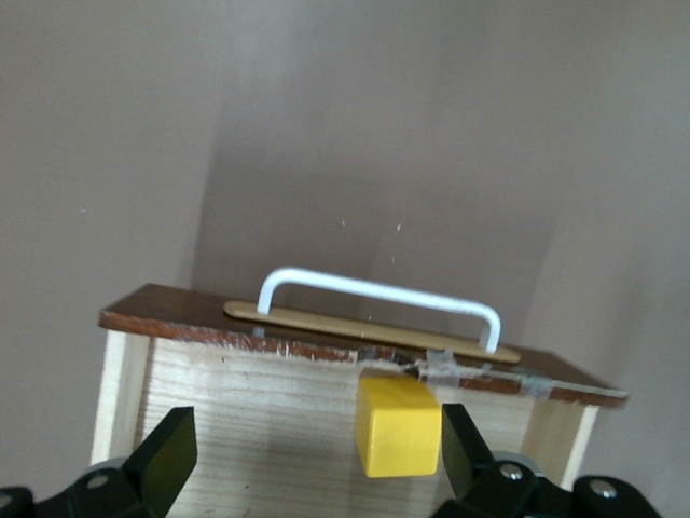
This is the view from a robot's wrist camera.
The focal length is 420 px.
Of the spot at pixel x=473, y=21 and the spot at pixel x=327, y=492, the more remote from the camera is the spot at pixel x=473, y=21.
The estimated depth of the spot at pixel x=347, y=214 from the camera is 40.6 cm.
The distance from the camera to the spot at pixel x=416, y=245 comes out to 42.3 cm.
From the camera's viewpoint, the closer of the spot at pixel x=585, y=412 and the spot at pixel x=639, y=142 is the spot at pixel x=585, y=412.
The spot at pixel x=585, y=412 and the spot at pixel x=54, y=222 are 46.0 cm apart.
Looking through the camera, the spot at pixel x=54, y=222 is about 37.1 cm away.
